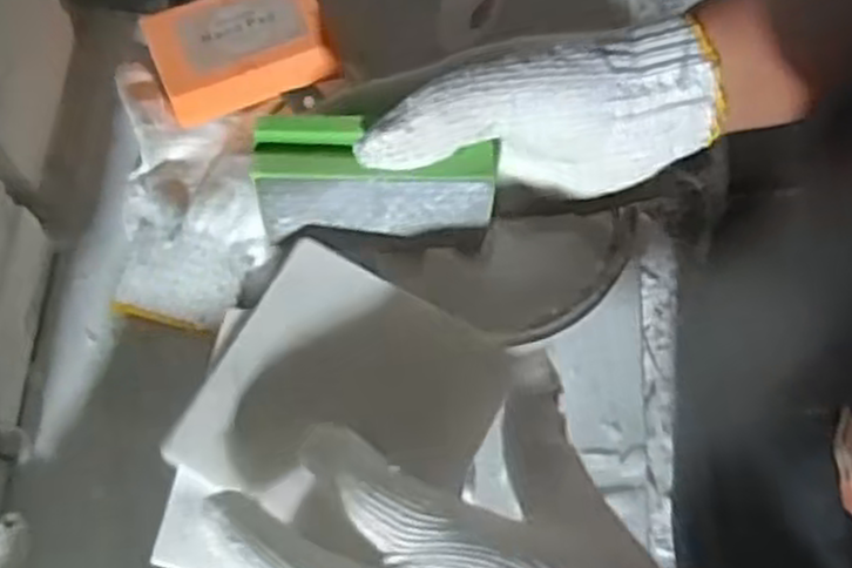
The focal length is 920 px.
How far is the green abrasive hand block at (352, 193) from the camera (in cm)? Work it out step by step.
Opposite edges: (251, 178), (498, 178)
Actual span ≈ 9.8 cm
Span in pixels = 498 - 251 = 247 px
Depth = focal length × actual span / span in pixels = 920 × 9.8 / 247 = 36.5 cm
